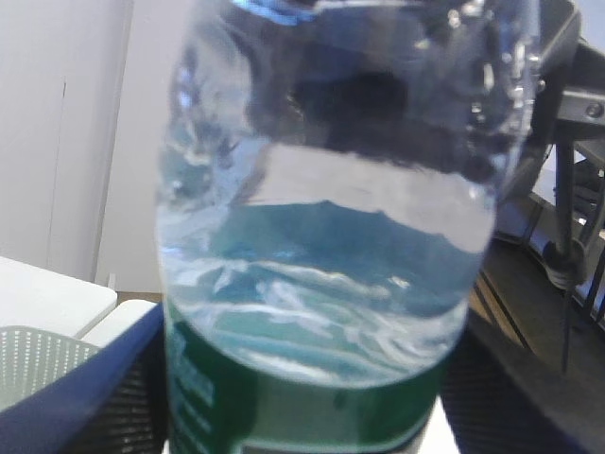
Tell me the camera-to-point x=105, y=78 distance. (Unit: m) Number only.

1.80

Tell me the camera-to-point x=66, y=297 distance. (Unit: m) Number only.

0.73

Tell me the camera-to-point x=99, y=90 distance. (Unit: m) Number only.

1.78

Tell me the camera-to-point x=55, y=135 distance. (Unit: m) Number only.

1.57

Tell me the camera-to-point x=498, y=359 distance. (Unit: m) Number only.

0.09

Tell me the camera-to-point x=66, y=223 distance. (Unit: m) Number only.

1.77

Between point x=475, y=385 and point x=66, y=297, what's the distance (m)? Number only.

0.76

